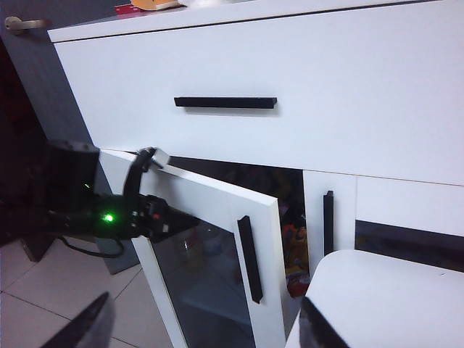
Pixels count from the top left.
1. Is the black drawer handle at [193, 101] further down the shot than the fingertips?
No.
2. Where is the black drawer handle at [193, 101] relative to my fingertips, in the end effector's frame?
2.2 in to the left, 2.7 in down, 14.5 in forward.
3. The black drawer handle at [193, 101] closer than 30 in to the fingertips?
Yes.
